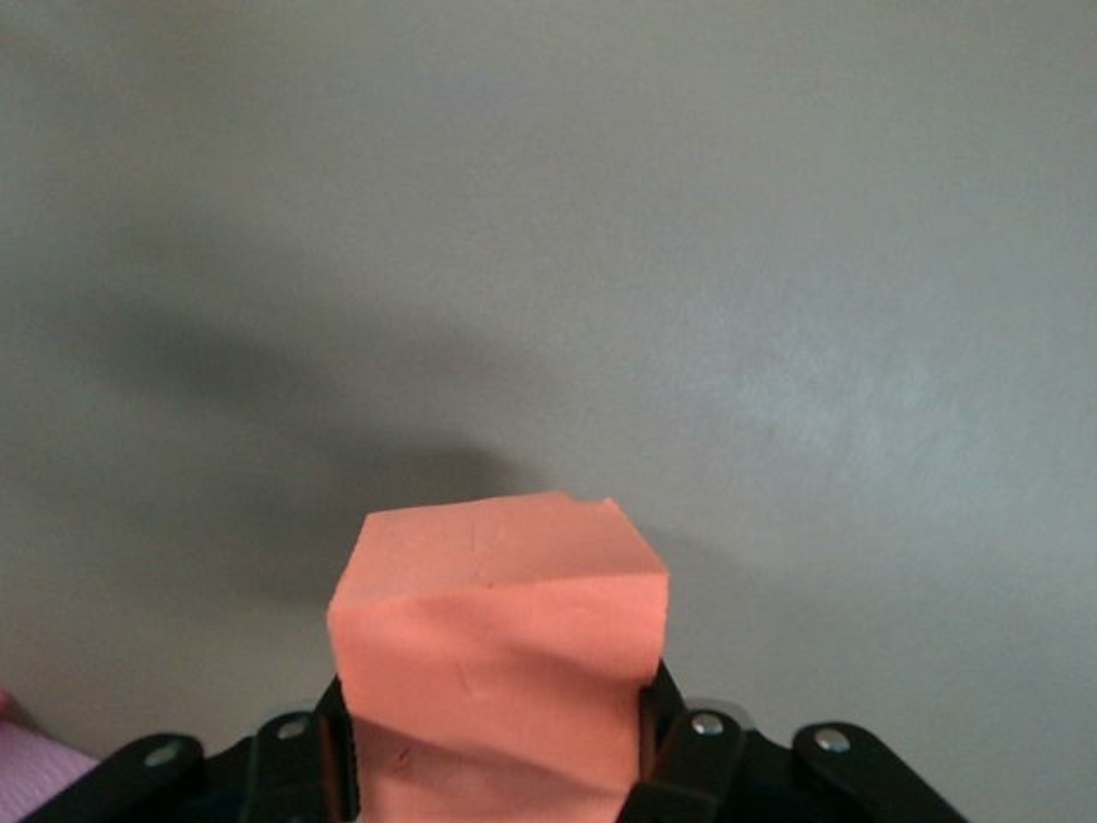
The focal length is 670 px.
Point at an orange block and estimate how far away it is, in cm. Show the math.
Pixel: (497, 624)
Edge pixels: (336, 657), (659, 657)
Apparent span = 659 - 336 = 323 px
Actual span ≈ 5.8 cm
Distance from the camera = focal length * actual span / apparent span = 670 * 5.8 / 323 = 12.0 cm
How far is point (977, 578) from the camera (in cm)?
23.9
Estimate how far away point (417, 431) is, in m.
0.236
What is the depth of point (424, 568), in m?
0.126
